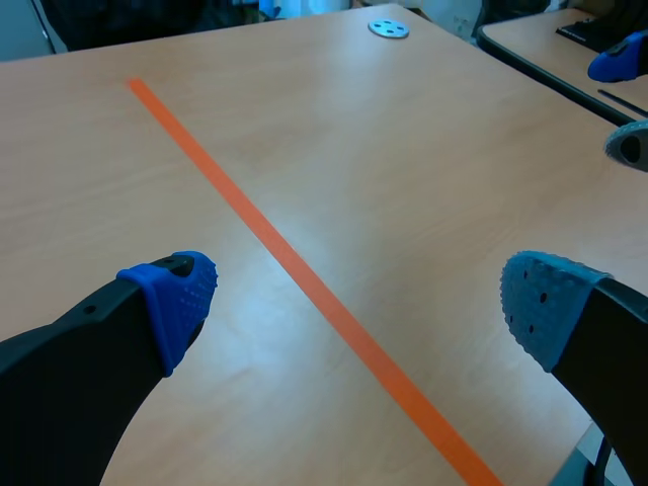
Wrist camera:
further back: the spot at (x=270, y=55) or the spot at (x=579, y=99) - The spot at (x=579, y=99).
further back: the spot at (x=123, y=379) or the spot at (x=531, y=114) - The spot at (x=531, y=114).
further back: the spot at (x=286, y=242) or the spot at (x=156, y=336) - The spot at (x=286, y=242).
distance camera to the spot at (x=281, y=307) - 315 millimeters.
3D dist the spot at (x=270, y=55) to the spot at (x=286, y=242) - 336 millimeters.
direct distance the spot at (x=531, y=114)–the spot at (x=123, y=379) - 623 millimeters.
